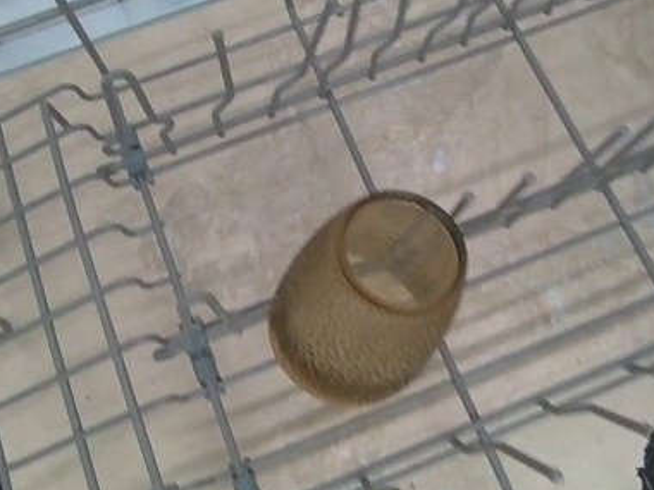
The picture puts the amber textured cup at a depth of 0.23 m.
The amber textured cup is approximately 0.06 m in width.
